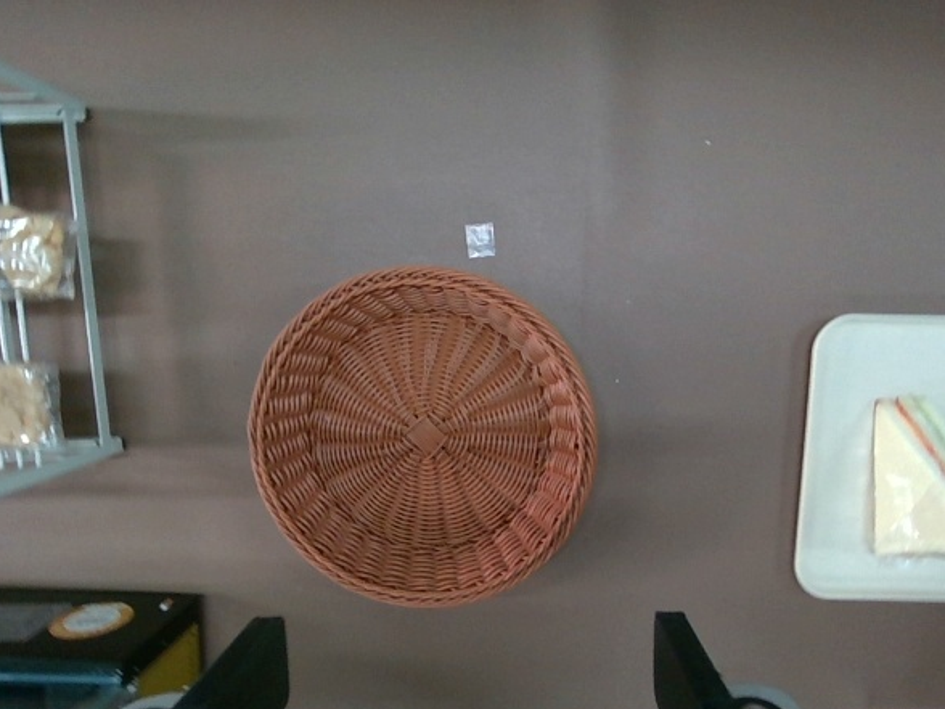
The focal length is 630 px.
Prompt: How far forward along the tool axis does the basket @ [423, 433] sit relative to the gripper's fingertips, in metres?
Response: 0.401 metres

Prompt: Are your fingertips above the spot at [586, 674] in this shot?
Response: yes

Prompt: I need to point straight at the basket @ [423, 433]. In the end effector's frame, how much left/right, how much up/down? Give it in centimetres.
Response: left by 6.7 centimetres, down by 4.9 centimetres

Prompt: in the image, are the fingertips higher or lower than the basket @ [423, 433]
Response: lower

